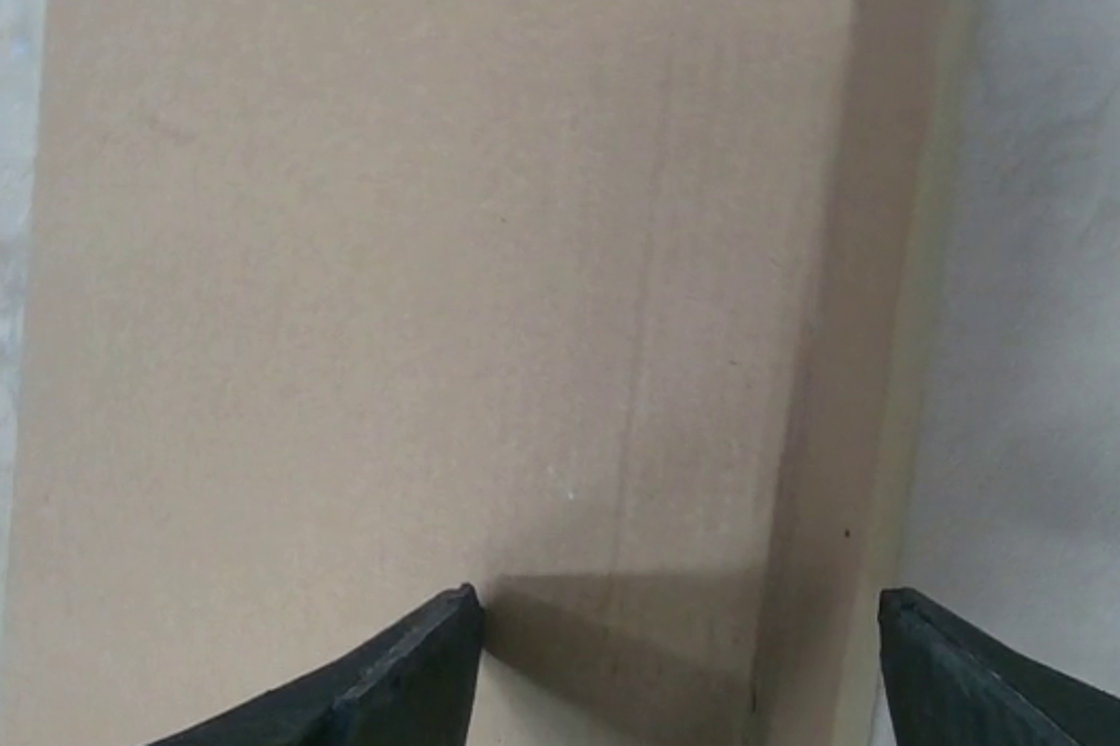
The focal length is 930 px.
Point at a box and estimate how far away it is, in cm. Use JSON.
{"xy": [499, 143], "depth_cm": 14.3}
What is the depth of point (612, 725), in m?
0.14
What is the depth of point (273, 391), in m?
0.16
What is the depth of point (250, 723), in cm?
8.2
